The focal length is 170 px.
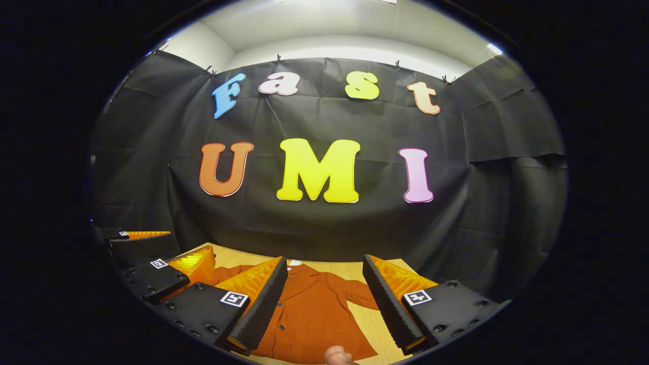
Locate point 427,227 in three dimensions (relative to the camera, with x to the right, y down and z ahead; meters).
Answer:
(0.555, 0.256, 0.739)

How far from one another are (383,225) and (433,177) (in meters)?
0.387

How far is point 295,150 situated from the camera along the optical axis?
69.8cm

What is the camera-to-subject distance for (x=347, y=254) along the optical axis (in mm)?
751

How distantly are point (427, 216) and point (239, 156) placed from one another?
1026 millimetres

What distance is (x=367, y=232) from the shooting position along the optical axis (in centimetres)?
72.9

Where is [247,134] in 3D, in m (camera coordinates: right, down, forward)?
(-0.390, -0.293, 0.705)

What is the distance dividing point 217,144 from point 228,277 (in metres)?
0.723

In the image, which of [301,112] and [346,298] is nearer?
[346,298]

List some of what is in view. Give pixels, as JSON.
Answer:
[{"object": "table", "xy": [377, 324]}]

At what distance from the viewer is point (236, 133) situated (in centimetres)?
69.9

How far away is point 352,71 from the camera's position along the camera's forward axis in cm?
68.9

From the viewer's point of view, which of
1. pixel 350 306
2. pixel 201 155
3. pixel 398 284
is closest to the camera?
pixel 398 284

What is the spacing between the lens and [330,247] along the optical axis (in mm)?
740

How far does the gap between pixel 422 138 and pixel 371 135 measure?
291mm

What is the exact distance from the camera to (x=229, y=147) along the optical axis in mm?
696

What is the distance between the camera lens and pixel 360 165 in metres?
0.704

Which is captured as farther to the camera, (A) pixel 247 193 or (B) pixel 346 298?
(A) pixel 247 193
